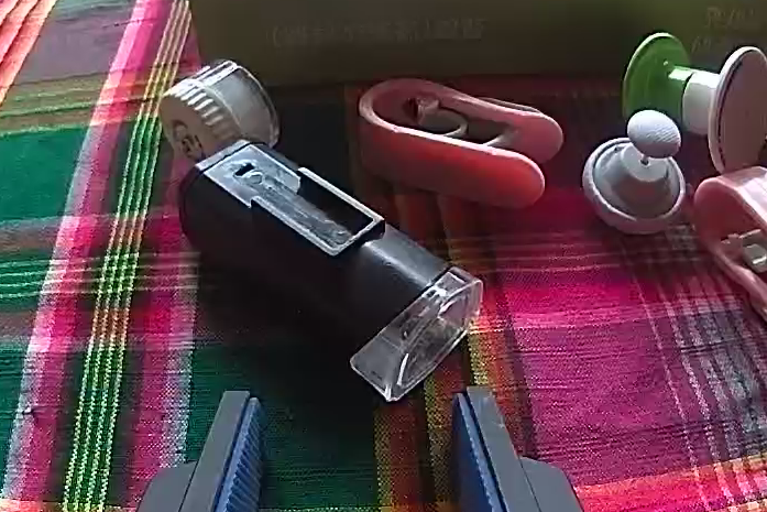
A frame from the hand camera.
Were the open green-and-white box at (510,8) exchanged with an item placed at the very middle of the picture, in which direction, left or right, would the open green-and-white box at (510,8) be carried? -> left
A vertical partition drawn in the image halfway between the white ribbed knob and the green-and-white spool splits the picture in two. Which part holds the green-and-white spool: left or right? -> right
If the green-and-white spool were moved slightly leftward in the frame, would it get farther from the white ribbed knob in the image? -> no
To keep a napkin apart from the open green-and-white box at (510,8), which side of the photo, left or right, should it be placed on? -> left
